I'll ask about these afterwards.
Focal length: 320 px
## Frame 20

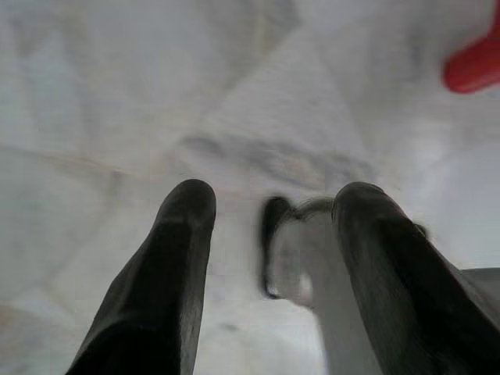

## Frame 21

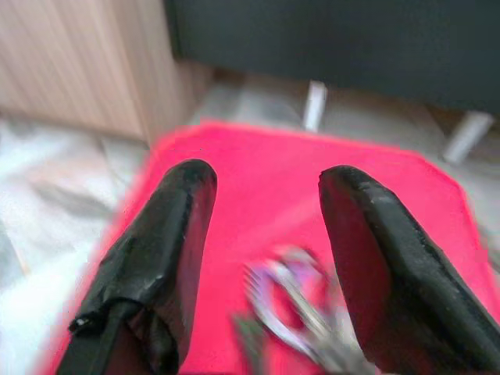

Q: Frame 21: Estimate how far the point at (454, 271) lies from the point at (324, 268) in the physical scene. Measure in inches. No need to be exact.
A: 6
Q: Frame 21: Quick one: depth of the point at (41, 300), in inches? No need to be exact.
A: 25
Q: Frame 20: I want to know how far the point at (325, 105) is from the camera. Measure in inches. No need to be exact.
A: 24
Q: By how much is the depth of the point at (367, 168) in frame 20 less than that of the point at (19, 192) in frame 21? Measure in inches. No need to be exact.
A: 7
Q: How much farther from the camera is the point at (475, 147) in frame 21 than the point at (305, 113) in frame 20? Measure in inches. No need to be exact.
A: 12
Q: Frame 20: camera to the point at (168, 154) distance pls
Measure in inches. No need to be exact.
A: 25
